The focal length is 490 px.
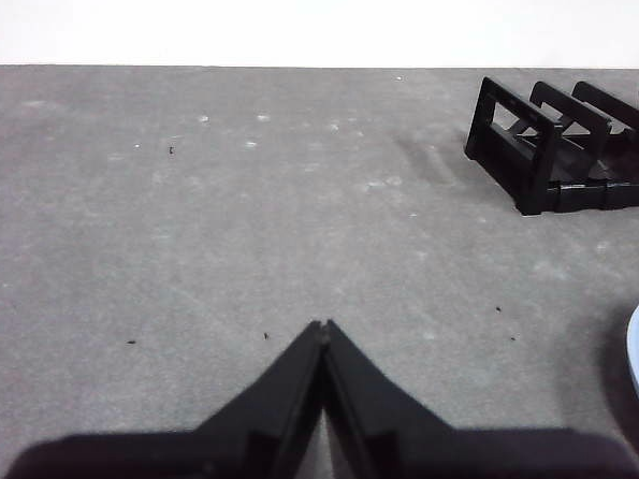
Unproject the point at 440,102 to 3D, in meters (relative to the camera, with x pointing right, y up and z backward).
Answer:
(0.154, 0.174, -0.619)

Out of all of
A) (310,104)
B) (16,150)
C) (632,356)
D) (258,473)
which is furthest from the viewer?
(310,104)

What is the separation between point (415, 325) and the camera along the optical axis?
0.289 meters

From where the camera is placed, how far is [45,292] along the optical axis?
296mm

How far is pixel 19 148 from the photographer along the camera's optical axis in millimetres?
451

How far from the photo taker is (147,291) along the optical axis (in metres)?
0.301

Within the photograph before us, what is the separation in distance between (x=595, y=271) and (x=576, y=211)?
8.4cm

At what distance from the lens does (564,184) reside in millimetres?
398

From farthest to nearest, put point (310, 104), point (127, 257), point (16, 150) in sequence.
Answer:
point (310, 104), point (16, 150), point (127, 257)

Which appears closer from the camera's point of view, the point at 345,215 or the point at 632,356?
the point at 632,356

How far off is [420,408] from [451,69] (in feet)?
2.431

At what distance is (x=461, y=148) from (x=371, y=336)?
0.295 meters

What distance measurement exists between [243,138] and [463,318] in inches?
11.90

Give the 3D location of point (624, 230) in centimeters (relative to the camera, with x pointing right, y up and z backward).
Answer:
(24.3, 0.7, -39.0)

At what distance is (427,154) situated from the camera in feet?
1.610

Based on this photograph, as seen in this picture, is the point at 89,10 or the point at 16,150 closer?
the point at 16,150

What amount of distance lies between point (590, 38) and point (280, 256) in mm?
695

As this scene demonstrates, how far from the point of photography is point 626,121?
408 millimetres

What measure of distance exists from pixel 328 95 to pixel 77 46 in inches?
13.67

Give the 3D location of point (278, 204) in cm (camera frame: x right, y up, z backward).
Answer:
(-3.3, 2.8, -39.4)

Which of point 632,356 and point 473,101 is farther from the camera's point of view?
point 473,101

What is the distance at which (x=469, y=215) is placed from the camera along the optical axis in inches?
15.64

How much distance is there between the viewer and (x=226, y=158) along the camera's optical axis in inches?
17.98
